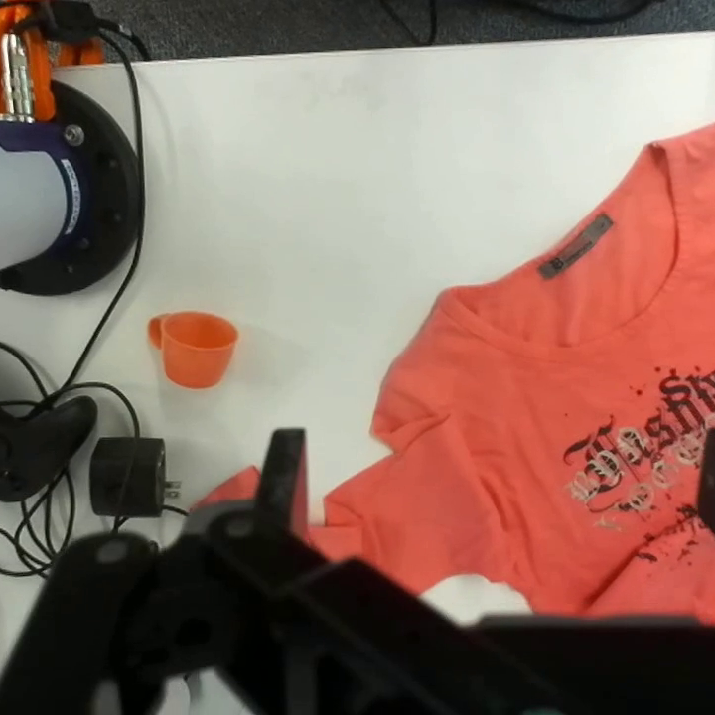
the orange cup physical width ... 2.1 in
camera-to-sleeve distance ... 24.2 in
the orange cup depth value ... 20.6 in
